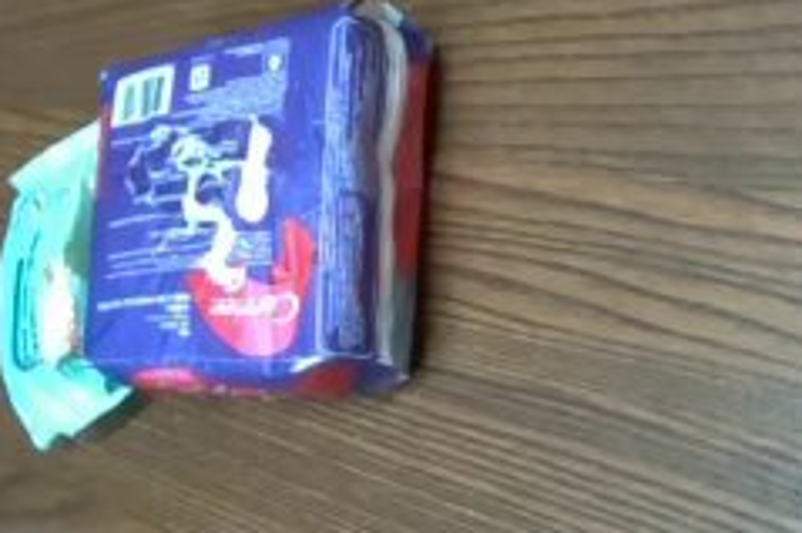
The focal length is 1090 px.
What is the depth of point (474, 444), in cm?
36.3
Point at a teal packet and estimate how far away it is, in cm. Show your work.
Position in the image: (58, 390)
Endpoints: (39, 159), (71, 435)
Size in pixels = √((71 − 39)² + (435 − 159)²) = 278 px
Actual size ≈ 11.7 cm
Depth = focal length × actual size ÷ size in pixels = 1090 × 11.7 ÷ 278 = 45.9 cm
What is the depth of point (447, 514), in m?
0.365
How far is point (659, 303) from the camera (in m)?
0.335
